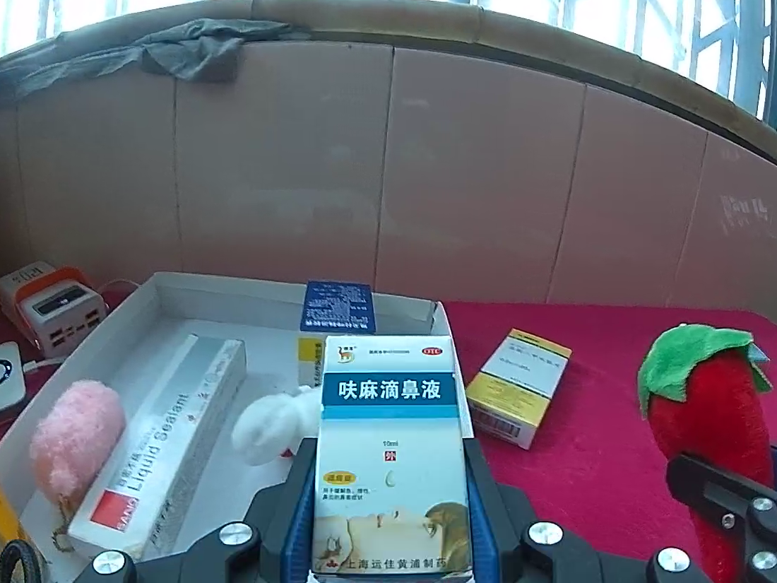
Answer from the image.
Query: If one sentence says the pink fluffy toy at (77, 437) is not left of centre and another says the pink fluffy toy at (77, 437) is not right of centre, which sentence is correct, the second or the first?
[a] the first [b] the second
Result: b
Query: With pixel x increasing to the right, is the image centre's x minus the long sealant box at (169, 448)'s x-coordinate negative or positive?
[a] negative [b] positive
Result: b
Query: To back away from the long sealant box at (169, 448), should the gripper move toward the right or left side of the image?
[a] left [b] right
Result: b
